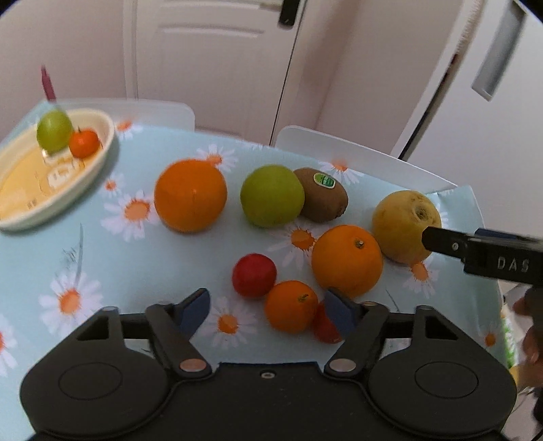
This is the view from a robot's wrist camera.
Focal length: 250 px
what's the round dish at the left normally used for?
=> holding or serving food
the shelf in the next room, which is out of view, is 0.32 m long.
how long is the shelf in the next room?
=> it's 0.32 m long.
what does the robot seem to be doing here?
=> picking up or sorting fruit
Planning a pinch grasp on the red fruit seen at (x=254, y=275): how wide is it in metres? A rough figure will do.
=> The span of the red fruit seen at (x=254, y=275) from edge to edge is 0.03 m.
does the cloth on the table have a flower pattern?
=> yes, it has flowers printed on it.
